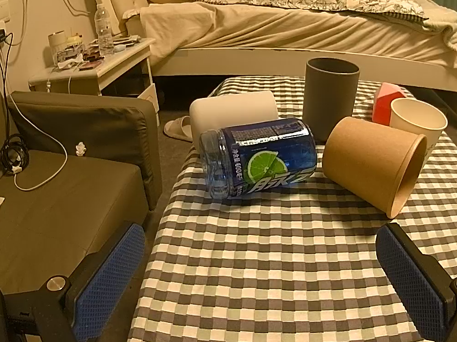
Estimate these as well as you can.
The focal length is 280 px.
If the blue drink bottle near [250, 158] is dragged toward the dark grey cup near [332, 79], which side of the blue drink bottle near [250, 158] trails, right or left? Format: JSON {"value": "left"}
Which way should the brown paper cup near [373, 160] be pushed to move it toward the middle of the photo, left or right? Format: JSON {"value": "left"}
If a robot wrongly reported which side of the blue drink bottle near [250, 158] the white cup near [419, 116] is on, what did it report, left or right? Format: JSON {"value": "left"}
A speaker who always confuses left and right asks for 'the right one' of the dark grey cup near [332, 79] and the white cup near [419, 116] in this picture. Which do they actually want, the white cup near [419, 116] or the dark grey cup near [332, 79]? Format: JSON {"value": "the dark grey cup"}
